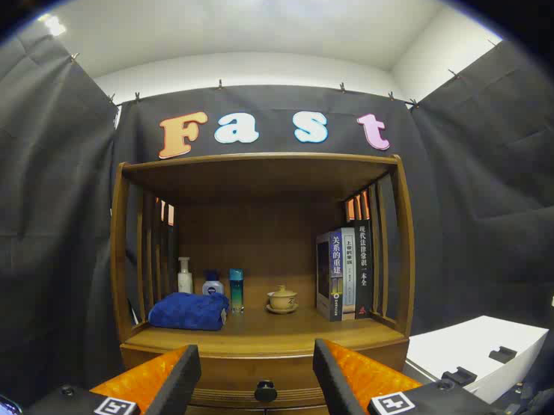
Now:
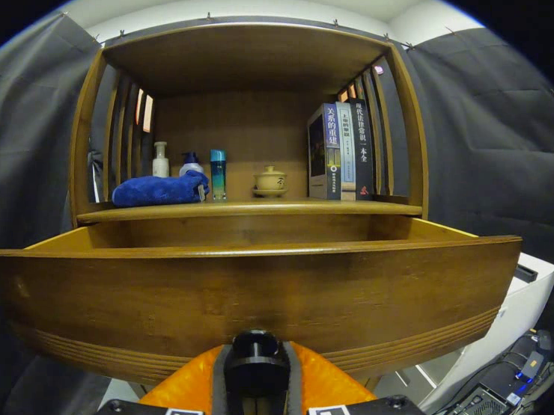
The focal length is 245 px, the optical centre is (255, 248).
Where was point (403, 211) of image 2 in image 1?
[389, 341]
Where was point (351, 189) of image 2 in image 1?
[351, 311]
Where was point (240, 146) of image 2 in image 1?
[256, 256]
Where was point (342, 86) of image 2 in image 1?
[350, 195]
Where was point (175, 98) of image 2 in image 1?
[195, 206]
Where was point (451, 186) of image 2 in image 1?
[452, 263]
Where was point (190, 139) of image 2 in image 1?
[210, 248]
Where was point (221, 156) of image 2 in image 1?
[239, 275]
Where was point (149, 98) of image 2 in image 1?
[170, 207]
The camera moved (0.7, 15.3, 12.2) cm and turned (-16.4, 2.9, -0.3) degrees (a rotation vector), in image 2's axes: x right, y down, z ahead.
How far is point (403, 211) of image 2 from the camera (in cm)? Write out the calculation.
Same point in image 1: (389, 341)
Lens distortion: too large to triangulate
Depth ≈ 32.7 cm
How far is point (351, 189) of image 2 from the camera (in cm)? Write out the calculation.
Same point in image 1: (351, 311)
Lens distortion: too large to triangulate
Depth ≈ 48.5 cm
